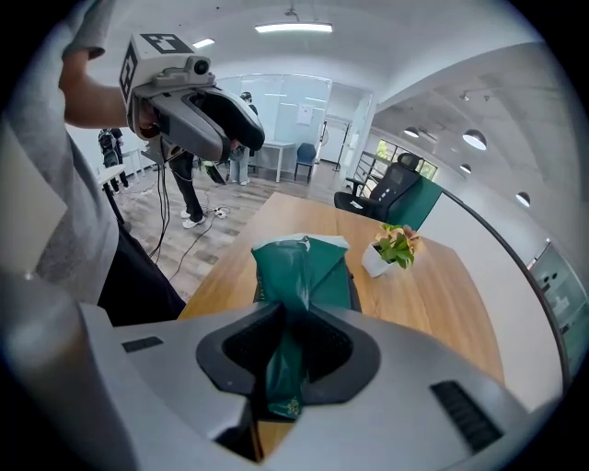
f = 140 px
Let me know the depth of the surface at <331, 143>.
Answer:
About 4364 mm.
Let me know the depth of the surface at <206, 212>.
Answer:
About 1651 mm.
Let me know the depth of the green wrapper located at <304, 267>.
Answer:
About 107 mm.
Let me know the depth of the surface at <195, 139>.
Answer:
About 90 mm.
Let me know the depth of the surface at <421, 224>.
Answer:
About 870 mm.
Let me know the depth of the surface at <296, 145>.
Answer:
About 3143 mm.
